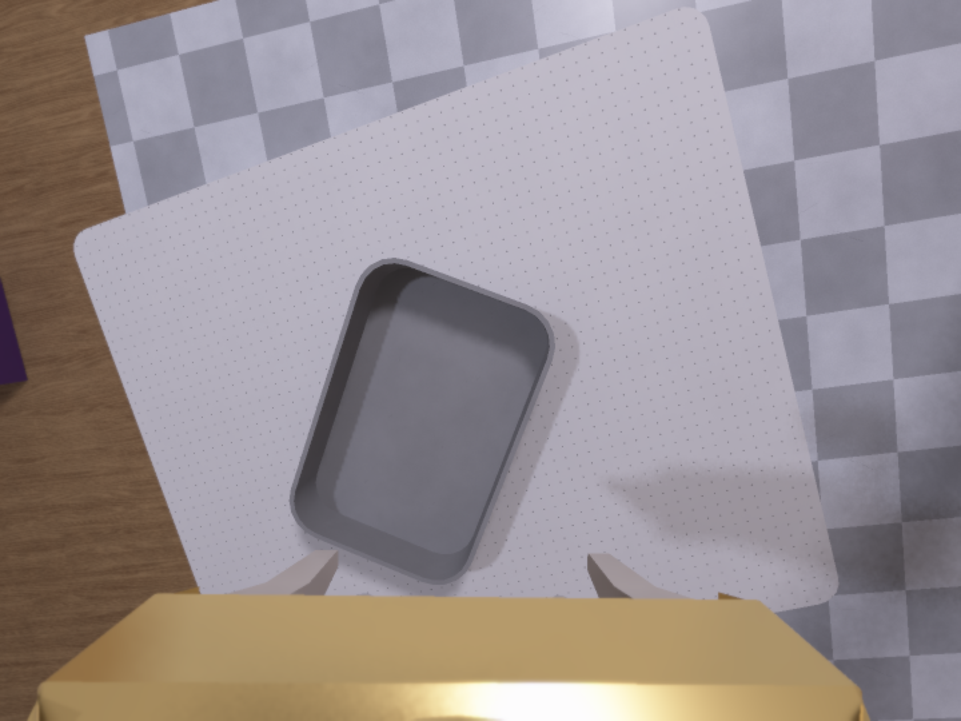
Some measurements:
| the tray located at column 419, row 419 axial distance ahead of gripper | 8.1 inches |
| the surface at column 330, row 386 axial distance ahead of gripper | 7.1 inches |
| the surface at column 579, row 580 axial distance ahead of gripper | 8.0 inches |
